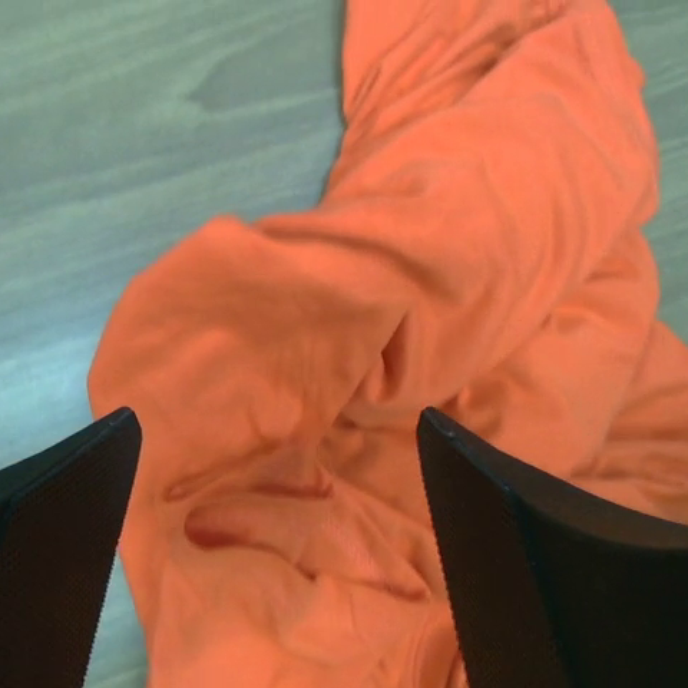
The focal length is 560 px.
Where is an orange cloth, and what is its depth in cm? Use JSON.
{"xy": [469, 271], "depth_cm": 21.5}
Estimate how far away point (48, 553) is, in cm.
9.6
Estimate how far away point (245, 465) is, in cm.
21.9
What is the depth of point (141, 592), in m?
0.235
